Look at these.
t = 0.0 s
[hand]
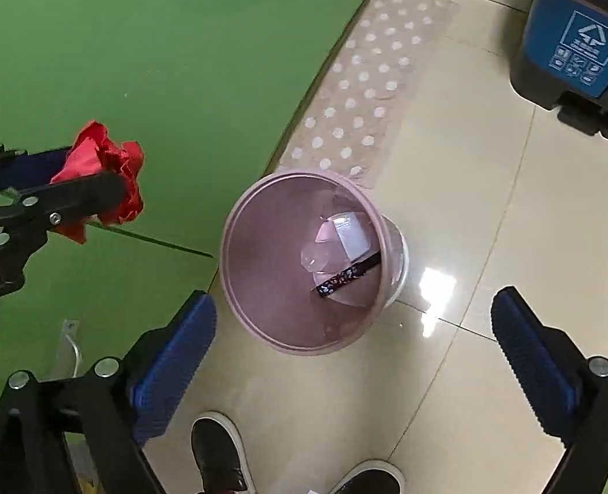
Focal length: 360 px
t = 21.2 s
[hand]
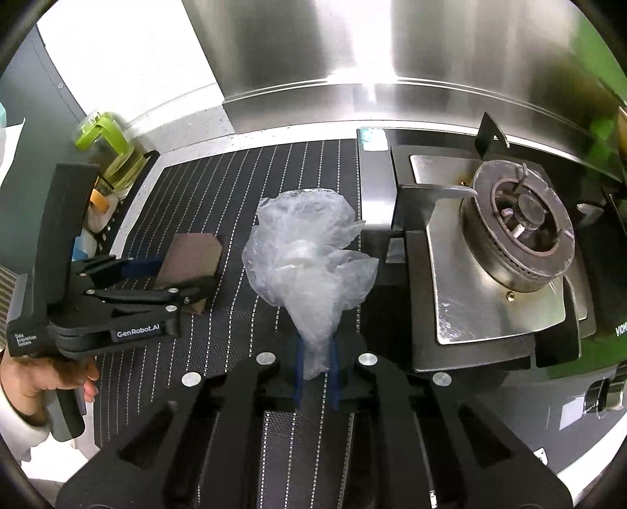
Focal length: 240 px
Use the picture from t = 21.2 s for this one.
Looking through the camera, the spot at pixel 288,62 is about 22.5cm away.
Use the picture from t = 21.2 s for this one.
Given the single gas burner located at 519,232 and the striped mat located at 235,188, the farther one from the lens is the striped mat.
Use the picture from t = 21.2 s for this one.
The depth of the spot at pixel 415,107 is 25.2cm.
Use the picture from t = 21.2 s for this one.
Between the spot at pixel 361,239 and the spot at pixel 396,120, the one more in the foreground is the spot at pixel 361,239.
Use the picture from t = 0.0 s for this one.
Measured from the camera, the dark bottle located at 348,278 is 54.8cm away.
